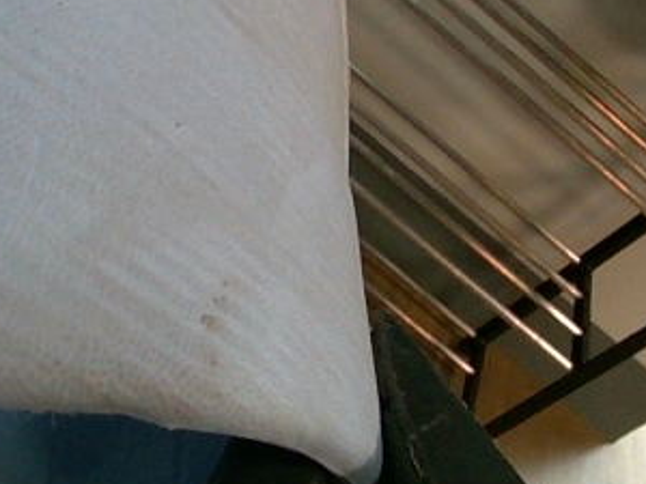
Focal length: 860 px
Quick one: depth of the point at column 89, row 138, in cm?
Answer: 6
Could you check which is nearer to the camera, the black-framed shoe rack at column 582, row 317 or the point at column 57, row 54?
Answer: point at column 57, row 54
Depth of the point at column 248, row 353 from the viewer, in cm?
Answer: 7
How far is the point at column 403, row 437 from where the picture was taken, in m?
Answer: 0.08
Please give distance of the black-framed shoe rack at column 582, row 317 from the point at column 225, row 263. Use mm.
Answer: 690
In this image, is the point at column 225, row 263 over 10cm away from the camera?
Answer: no
